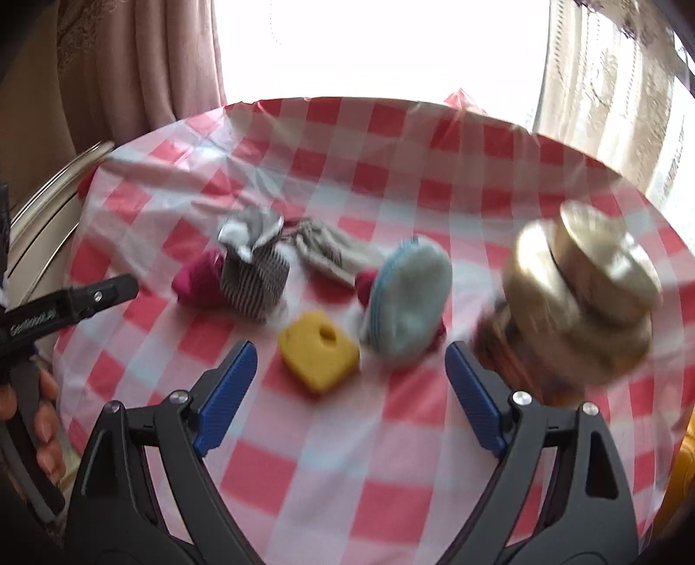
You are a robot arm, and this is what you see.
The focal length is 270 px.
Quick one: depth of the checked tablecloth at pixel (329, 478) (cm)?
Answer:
About 16.3 cm from the camera.
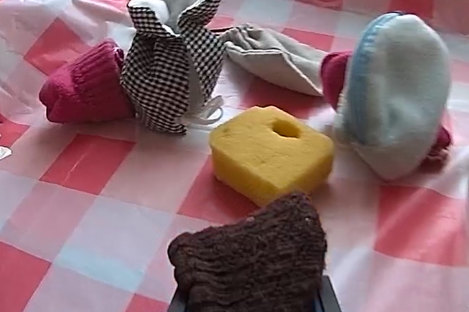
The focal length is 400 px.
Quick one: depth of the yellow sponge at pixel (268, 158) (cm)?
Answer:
About 21.7 cm from the camera.
